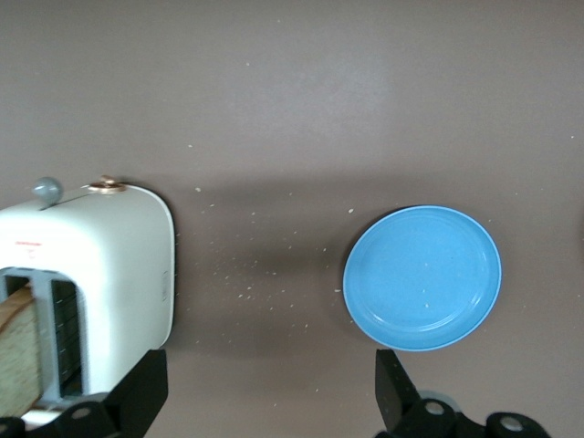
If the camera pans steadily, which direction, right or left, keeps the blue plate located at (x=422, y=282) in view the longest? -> Right.
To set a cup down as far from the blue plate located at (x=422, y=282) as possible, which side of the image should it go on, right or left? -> Left.
